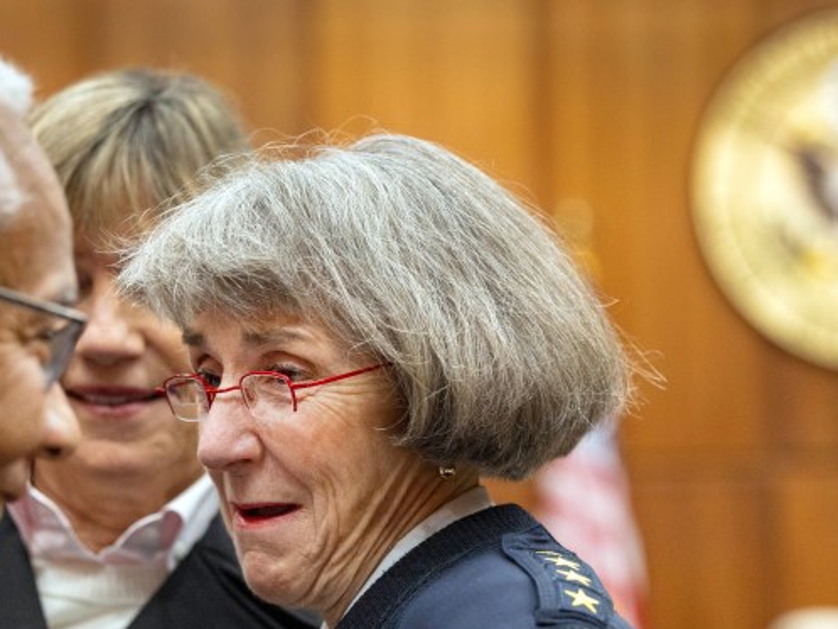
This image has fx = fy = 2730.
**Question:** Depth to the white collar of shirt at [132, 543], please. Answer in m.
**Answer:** approximately 1.742 metres

